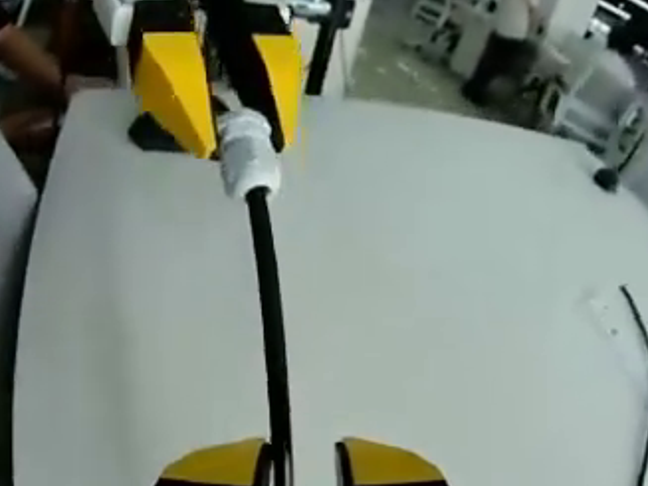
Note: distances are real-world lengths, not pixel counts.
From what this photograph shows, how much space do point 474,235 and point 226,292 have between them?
0.995 feet

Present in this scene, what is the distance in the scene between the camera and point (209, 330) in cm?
29.1

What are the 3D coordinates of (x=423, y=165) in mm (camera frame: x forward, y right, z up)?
(571, 139, 107)

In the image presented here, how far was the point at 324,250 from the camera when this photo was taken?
38.6 centimetres

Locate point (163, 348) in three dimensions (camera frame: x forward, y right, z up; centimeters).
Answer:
(26.8, -10.9, -7.3)

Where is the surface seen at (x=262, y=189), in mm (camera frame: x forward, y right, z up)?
(124, -18, 16)

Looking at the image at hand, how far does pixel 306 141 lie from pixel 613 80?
2.78 meters

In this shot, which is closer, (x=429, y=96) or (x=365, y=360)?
(x=365, y=360)

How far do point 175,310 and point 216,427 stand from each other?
0.315ft

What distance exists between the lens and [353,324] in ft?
1.09

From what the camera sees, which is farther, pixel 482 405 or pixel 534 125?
pixel 534 125

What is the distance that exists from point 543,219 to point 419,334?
0.36m

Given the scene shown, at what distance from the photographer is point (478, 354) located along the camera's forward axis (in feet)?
1.13

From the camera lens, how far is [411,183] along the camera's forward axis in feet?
1.72

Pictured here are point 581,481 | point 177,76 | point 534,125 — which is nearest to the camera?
point 177,76

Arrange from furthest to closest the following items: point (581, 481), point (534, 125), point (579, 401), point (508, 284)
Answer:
point (534, 125) > point (508, 284) > point (579, 401) > point (581, 481)

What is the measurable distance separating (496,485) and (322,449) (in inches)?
5.40

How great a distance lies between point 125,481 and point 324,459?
123 millimetres

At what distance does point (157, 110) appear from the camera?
132 millimetres

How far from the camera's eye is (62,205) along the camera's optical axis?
334mm

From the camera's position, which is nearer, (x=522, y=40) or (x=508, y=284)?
(x=508, y=284)

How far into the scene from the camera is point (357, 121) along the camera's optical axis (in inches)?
24.19

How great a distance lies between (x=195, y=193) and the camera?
15.60 inches
